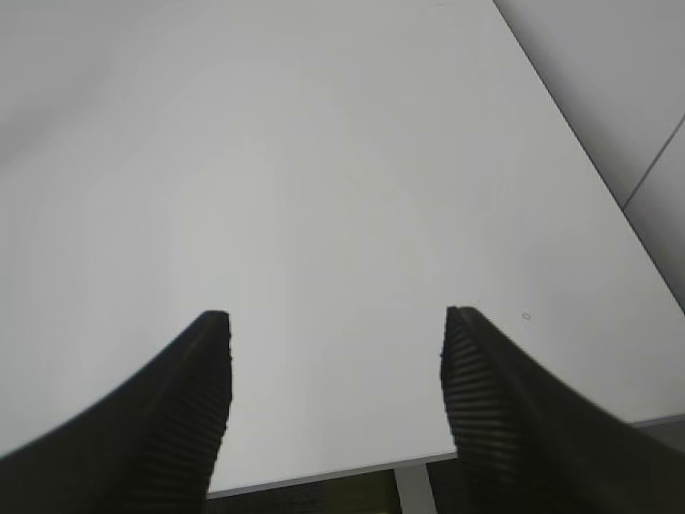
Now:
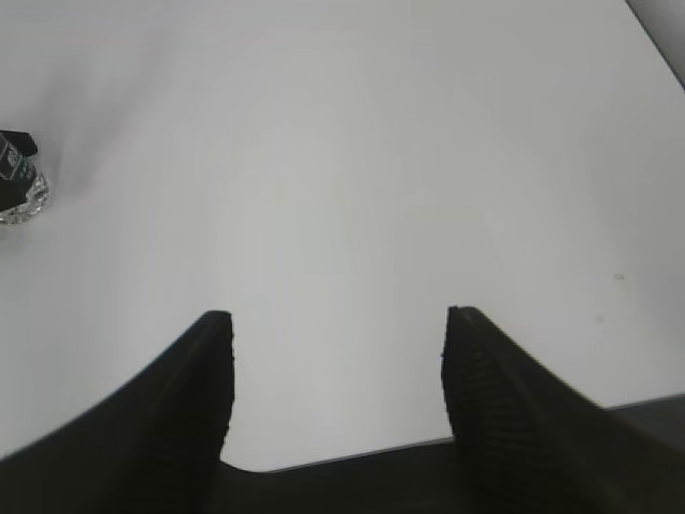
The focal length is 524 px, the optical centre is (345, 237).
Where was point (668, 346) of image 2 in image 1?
[579, 378]
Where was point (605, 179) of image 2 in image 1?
[525, 223]
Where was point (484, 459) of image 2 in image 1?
on the gripper
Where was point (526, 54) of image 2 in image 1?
[459, 110]
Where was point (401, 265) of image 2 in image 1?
[332, 288]
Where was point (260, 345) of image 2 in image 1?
hidden
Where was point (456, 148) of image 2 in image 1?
[392, 185]
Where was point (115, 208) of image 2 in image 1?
[36, 213]
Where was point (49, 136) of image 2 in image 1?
out of view
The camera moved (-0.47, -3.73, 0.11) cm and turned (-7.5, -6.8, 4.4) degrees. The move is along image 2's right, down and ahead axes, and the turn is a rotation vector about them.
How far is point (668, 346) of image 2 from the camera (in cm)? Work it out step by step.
Match in image 1: (579, 378)
Lens distortion: small
Corrected for the turn = (579, 378) rotated by (7.5, 6.8, -4.4) degrees = (659, 292)
Disparity in y = 292 - 346 = -54 px
Pixels from centre = 292 - 237 = 55 px
Depth = (focal length * move down - pixels from centre * move ahead) / disparity = (524 * (-3.73) - 55 * 0.11) / (-54) = (-1954.52 - 6.05) / (-54) = -1960.57 / (-54) = 36.3 cm
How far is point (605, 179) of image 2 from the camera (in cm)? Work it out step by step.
Match in image 1: (525, 223)
Lens distortion: small
Corrected for the turn = (525, 223) rotated by (7.5, 6.8, -4.4) degrees = (597, 134)
Disparity in y = 134 - 179 = -45 px
Pixels from centre = 134 - 237 = -103 px
Depth = (focal length * move down - pixels from centre * move ahead) / disparity = (524 * (-3.73) - (-103) * 0.11) / (-45) = (-1954.52 - (-11.33)) / (-45) = -1943.19 / (-45) = 43.2 cm
